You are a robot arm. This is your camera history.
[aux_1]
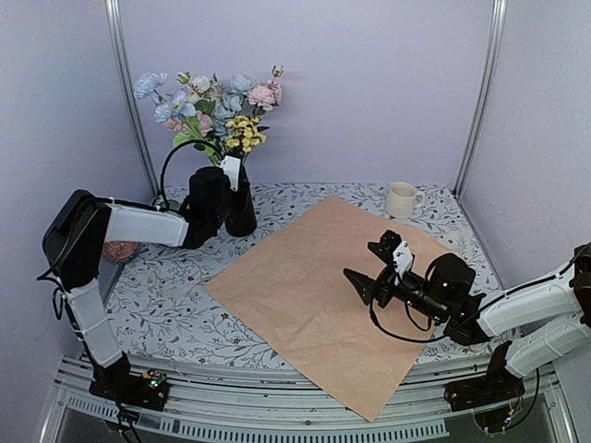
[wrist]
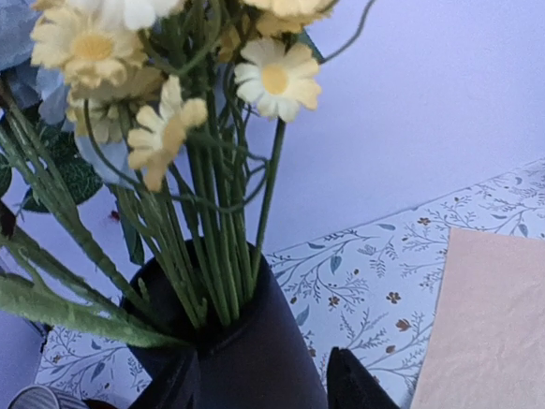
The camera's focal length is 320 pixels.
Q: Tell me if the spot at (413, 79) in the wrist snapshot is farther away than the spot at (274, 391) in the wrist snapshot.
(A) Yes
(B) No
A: (A)
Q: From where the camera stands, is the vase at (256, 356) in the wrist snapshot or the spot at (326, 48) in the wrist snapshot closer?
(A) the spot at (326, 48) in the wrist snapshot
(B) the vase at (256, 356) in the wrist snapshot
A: (B)
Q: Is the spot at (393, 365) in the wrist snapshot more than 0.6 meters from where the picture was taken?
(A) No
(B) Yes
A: (A)
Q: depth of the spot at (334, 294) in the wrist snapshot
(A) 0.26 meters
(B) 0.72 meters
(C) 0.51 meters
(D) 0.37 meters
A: (D)
